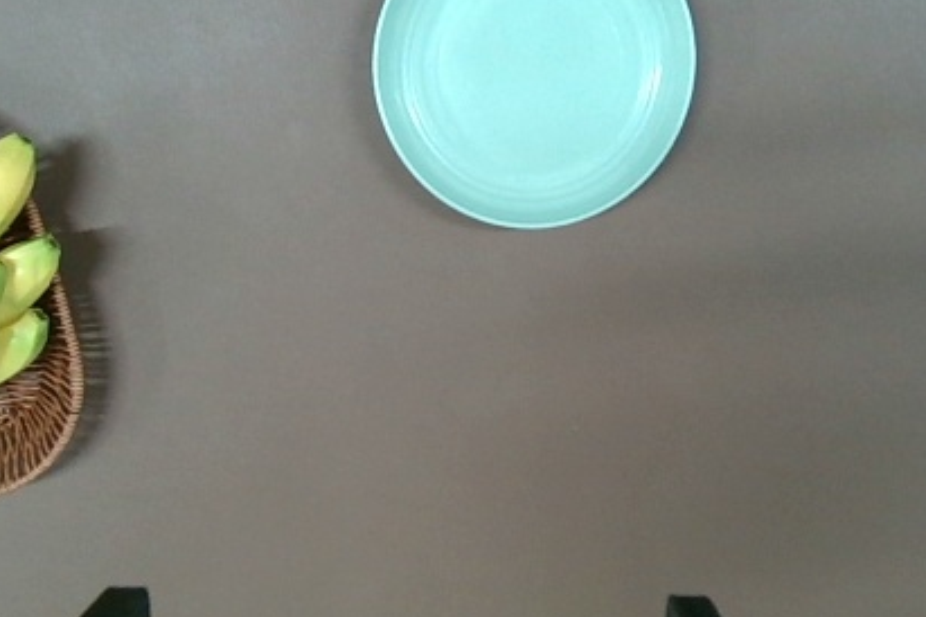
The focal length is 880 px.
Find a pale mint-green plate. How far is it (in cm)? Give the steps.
Location: (535, 48)
Opposite edges: (375, 60), (695, 60)
Size in the image = 695 - 375 = 320 px
Physical size ~ 19.7 cm
Distance from the camera = focal length * physical size / size in the image = 880 * 19.7 / 320 = 54.2 cm
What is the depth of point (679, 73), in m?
0.542
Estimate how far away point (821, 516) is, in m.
0.650
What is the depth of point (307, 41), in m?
0.555
